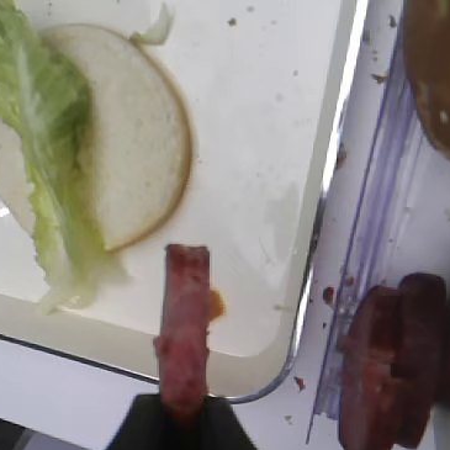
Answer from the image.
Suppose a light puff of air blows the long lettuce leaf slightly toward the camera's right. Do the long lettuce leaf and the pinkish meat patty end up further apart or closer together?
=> closer together
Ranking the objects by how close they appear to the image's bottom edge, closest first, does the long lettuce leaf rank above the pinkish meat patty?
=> no
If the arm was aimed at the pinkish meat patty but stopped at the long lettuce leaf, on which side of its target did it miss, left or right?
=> left
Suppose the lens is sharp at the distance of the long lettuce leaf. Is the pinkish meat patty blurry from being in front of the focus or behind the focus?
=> in front of the focus
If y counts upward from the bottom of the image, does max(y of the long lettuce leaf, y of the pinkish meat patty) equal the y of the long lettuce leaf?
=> yes
